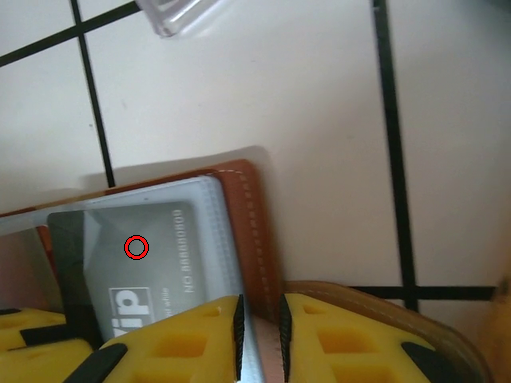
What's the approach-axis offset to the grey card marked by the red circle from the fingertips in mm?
I'd say 19 millimeters.
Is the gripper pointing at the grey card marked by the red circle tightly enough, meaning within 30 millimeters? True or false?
false
